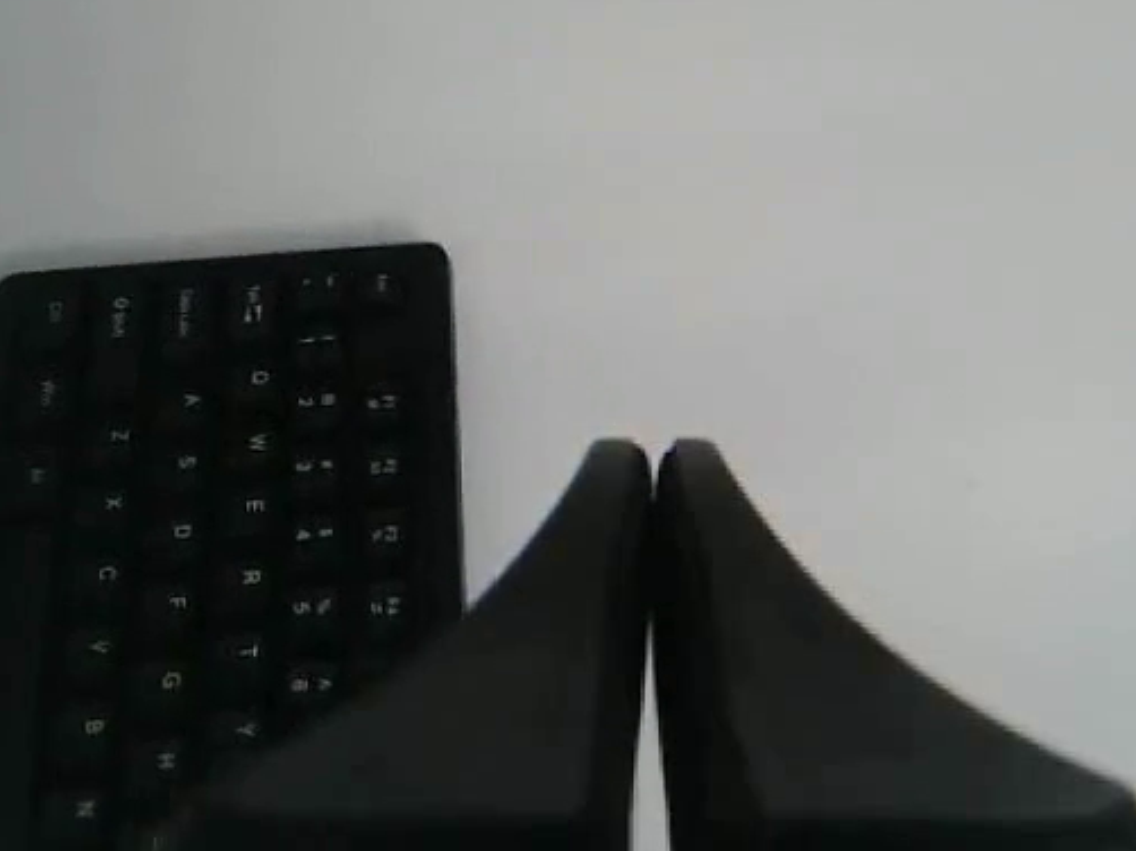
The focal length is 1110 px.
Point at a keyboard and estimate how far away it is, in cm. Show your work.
Pixel: (195, 537)
Endpoints: (174, 262), (192, 783)
Size in pixels = sqrt((192 - 174)**2 + (783 - 262)**2) = 521 px
Actual size ~ 14.7 cm
Depth = focal length * actual size / size in pixels = 1110 * 14.7 / 521 = 31.3 cm
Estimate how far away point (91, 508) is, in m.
0.305
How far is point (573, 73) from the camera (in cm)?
40.3
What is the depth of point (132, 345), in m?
0.325
